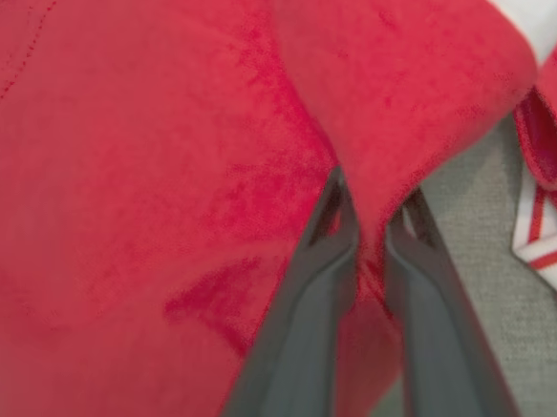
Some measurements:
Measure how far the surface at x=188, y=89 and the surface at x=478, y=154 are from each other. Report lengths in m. ~0.091 meters
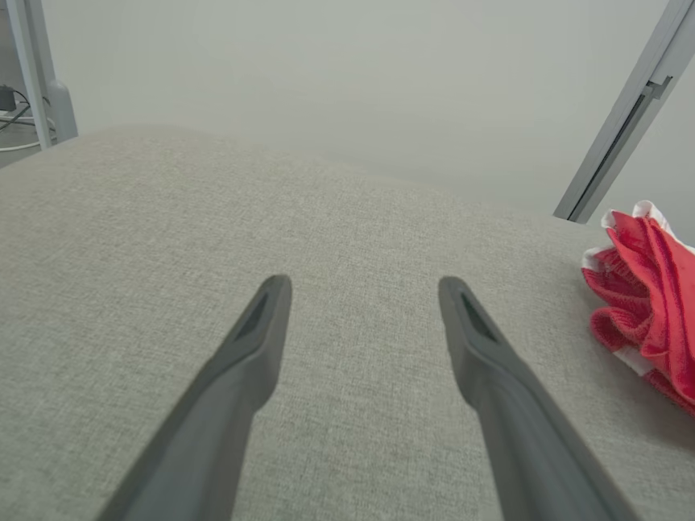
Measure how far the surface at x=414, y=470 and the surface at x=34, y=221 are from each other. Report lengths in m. ~0.276 meters
